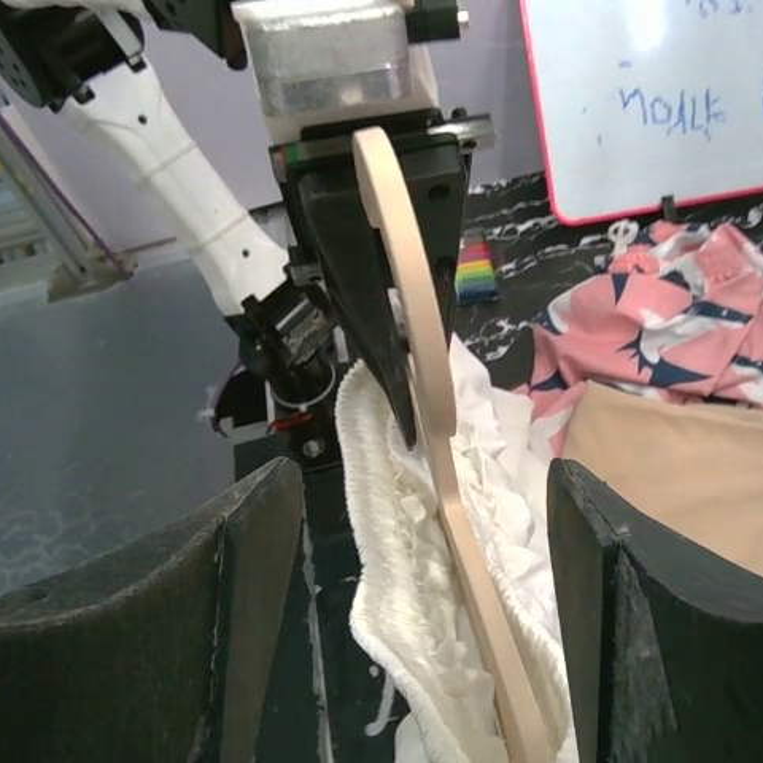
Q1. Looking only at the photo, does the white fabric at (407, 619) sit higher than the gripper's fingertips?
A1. no

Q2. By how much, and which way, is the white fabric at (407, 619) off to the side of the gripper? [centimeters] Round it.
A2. left: 1

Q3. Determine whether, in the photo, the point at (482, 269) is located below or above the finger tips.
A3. above

